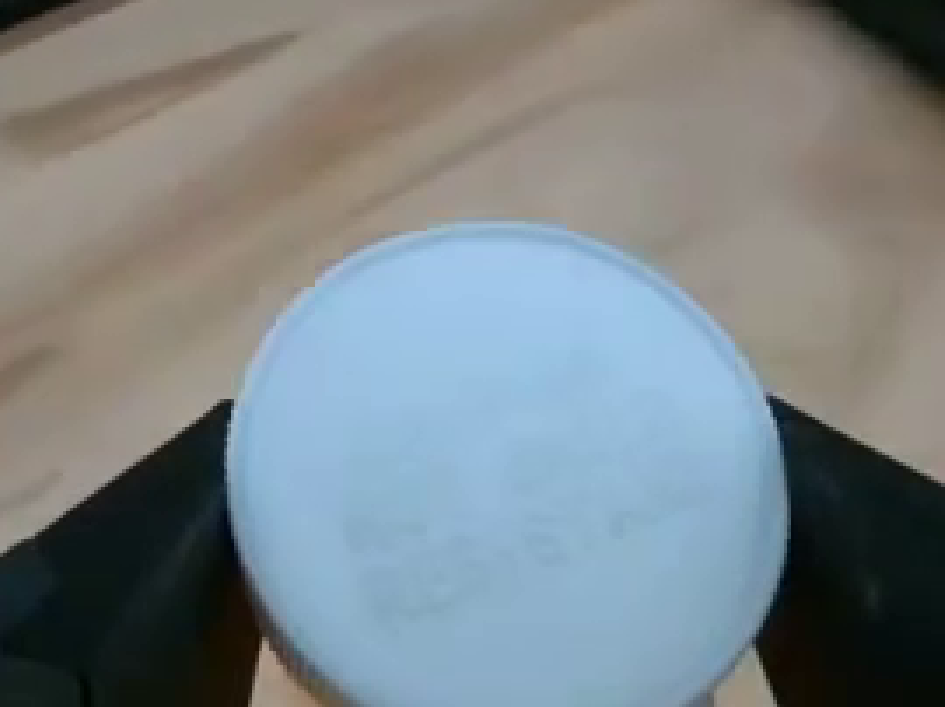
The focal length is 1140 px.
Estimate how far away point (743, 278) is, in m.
0.348
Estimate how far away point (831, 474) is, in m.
0.086
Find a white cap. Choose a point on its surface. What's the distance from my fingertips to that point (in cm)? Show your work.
Where the fingertips would meet: at (513, 454), depth ≈ 11.0 cm
White cap: at (512, 484), depth ≈ 8.5 cm
Ahead = object depth − fingertip depth = 8.5 − 11.0 = -2.5 cm
Right of the fingertips ≈ -0.2 cm
Down from the fingertips ≈ -0.2 cm
Straight-line distance = √(ahead² + right² + down²) = √((-2.5)² + (-0.2)² + (-0.2)²) = 2.5 cm
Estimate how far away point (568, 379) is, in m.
0.089
